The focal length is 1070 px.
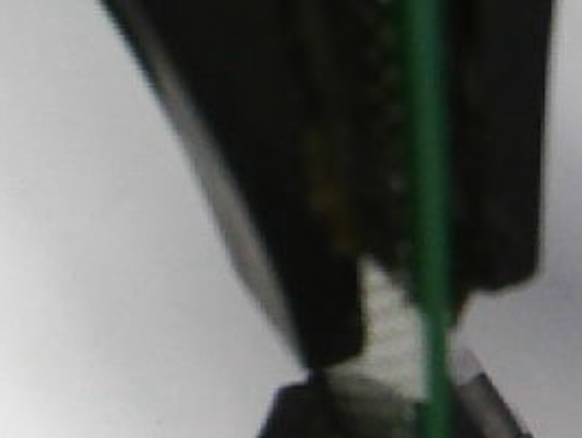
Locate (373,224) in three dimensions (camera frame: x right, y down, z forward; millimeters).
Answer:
(5, 0, 69)

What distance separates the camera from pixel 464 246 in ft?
0.227

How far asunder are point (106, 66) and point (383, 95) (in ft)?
0.794

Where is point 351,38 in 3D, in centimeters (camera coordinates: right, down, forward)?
(0.3, -1.0, 6.0)

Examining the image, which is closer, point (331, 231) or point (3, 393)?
point (331, 231)

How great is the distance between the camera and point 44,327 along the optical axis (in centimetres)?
26.5

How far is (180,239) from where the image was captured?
11.02 inches

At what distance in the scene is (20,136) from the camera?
28.2cm

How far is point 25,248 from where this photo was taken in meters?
0.271

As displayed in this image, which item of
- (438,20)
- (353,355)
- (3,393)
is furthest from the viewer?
(3,393)

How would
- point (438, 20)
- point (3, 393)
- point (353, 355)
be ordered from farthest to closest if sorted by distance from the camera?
1. point (3, 393)
2. point (353, 355)
3. point (438, 20)

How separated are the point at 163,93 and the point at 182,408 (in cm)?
20.4

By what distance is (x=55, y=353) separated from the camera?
0.263m

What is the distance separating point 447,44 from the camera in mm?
60

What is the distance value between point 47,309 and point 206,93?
0.213 metres

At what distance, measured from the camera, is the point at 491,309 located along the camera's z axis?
0.950ft

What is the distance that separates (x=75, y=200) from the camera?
27.8 centimetres

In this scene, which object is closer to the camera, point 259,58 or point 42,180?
point 259,58

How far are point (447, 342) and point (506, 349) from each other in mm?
219

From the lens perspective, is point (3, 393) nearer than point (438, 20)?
No

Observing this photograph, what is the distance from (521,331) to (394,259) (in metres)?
0.227

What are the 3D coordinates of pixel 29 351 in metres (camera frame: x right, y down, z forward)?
(-0.062, 0.031, 0.262)

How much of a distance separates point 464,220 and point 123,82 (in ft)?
0.774
